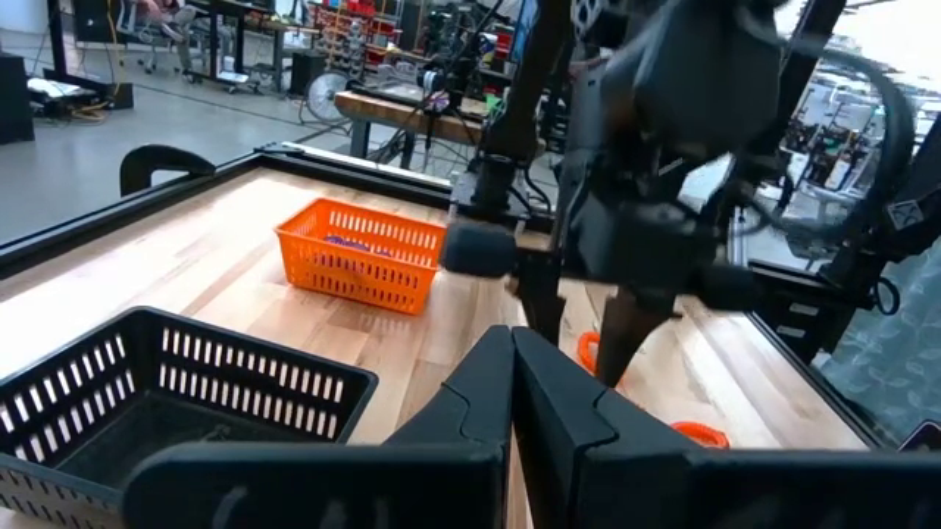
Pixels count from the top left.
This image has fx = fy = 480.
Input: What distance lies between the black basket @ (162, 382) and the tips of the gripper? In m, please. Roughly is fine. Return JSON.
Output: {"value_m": 0.28}
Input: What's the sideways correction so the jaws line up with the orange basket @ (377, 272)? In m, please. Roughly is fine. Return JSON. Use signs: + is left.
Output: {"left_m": 0.10}
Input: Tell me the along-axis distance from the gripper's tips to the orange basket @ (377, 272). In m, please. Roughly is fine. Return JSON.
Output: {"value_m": 0.30}
